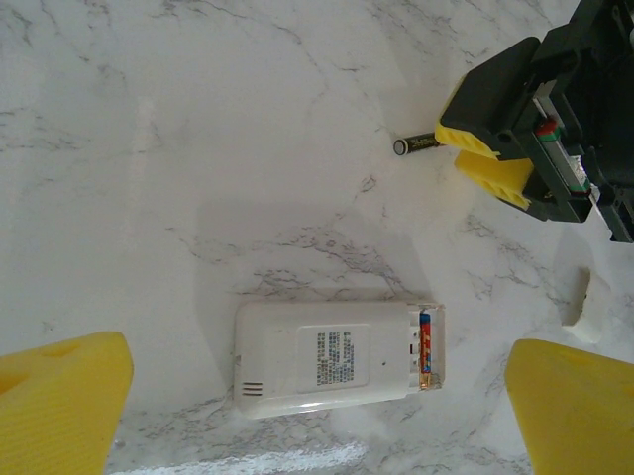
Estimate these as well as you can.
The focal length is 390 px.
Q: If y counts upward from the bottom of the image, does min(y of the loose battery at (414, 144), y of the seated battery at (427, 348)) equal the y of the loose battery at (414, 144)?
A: no
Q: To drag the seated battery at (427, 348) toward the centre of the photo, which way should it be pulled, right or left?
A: left
